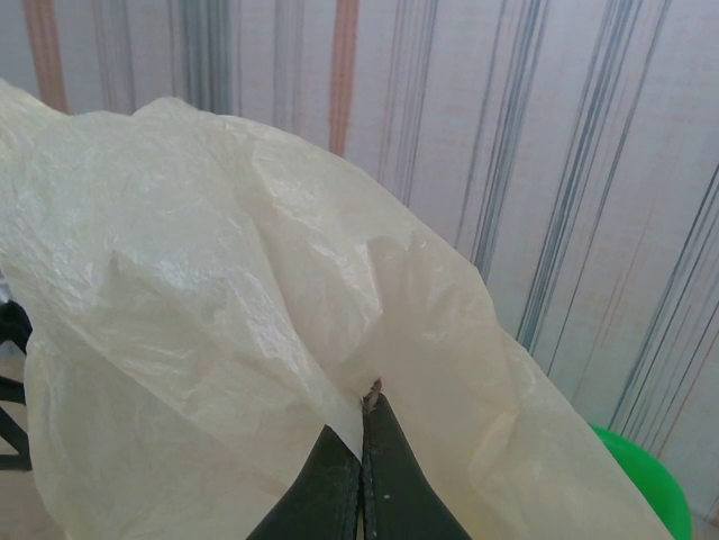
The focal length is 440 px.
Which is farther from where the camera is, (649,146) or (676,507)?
(649,146)

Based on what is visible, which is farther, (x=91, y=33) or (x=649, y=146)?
(x=91, y=33)

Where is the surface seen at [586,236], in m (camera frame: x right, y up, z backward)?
(0.270, 0.036, -0.516)

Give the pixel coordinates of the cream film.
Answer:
(202,315)

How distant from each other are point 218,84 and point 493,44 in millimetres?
525

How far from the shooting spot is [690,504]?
20.29 inches

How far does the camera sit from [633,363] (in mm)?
518

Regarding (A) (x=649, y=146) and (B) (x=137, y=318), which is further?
(A) (x=649, y=146)

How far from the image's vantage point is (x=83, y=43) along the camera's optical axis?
65.3cm

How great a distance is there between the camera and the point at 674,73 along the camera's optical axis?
433 mm

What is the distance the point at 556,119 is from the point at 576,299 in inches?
8.48

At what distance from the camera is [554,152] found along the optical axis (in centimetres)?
51.5

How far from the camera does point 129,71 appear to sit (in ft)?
2.344

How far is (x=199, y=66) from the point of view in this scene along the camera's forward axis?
79.9 centimetres

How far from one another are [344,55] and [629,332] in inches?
21.02

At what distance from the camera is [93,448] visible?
15.9 centimetres

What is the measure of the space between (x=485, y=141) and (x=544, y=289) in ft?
0.664

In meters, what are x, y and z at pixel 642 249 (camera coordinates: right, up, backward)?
(0.315, 0.020, -0.485)
